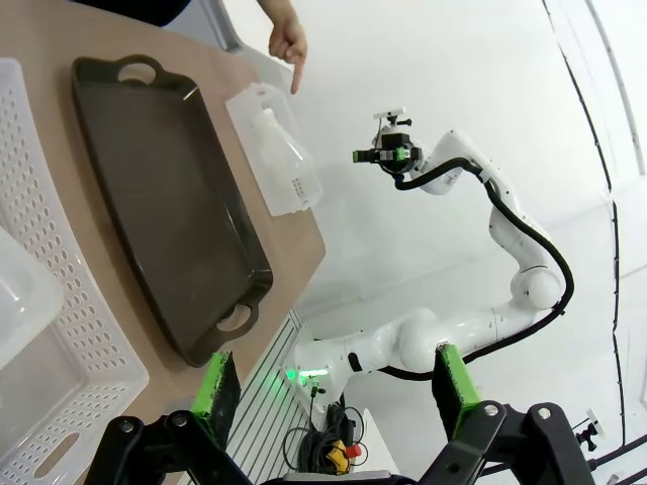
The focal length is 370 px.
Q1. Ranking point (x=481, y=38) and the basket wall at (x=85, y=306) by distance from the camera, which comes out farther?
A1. point (x=481, y=38)

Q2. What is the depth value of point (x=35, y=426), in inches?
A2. ~7.8 inches

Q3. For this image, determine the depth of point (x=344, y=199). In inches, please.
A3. ~64.4 inches

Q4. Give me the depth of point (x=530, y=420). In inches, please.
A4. ~3.4 inches

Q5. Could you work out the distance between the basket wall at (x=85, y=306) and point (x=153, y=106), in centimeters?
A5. ~35.9 centimeters

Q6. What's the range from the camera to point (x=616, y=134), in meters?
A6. ~1.244 meters

